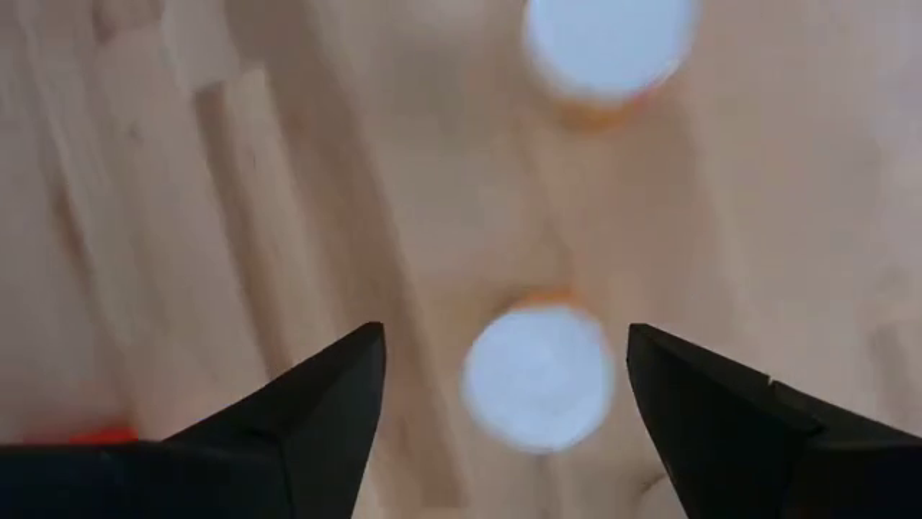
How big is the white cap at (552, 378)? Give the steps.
Physical size ≈ 4.6 cm
Edges: (461, 389), (614, 371)
Size in the image = √((614 − 461)² + (389 − 371)²) = 154 px
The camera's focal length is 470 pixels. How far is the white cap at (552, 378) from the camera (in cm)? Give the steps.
Distance = focal length × physical size ÷ size in the image = 470 × 4.6 ÷ 154 = 14.0 cm
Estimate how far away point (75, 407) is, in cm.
26.4
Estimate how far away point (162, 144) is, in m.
0.239
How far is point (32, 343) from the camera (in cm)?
26.7
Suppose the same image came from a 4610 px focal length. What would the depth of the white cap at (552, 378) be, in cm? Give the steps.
Distance = focal length × physical size ÷ size in the image = 4610 × 4.6 ÷ 154 = 137.7 cm
